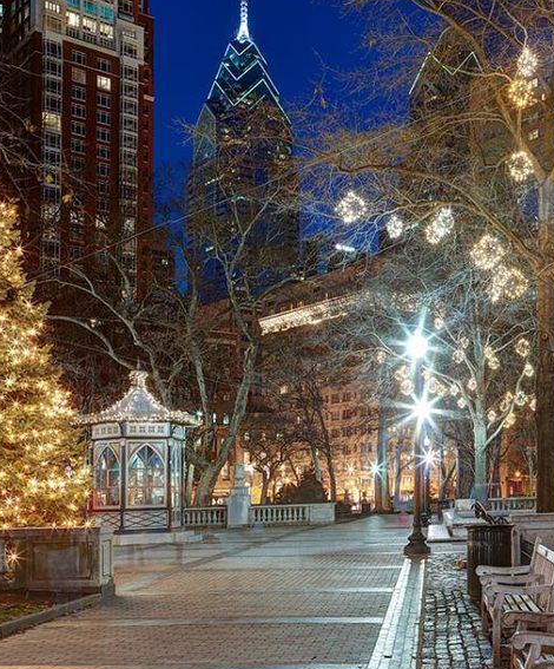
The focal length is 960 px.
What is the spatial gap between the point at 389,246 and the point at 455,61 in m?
12.5

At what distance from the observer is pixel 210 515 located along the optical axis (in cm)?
3678

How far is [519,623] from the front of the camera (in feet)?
26.6

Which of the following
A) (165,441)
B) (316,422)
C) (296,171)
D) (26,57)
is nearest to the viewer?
(26,57)

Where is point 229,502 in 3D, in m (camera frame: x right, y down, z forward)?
(-1.83, 6.42, 36.94)

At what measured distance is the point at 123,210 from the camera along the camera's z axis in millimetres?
38437

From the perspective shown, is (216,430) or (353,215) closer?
(353,215)

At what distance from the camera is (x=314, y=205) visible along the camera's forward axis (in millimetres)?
18486

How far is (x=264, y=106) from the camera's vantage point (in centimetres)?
2040

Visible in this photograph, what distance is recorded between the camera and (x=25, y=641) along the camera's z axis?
11094 mm

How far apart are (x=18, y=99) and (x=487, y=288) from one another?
75.6 feet

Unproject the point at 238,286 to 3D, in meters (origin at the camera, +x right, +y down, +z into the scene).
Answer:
(-1.46, -1.84, 36.67)

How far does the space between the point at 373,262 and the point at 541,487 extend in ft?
61.2

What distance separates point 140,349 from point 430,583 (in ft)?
88.0

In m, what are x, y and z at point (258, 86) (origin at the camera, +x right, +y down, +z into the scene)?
(-1.40, -18.96, 73.67)

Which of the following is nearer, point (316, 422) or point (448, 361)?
point (448, 361)

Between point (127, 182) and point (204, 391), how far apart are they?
10129mm

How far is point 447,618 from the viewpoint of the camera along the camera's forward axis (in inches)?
473

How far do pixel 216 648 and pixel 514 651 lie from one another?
14.5ft

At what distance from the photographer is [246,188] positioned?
107 ft

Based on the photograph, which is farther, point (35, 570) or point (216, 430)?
point (216, 430)

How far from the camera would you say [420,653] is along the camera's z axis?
979 centimetres

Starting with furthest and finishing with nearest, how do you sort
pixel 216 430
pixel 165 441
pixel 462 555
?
pixel 216 430 > pixel 165 441 > pixel 462 555
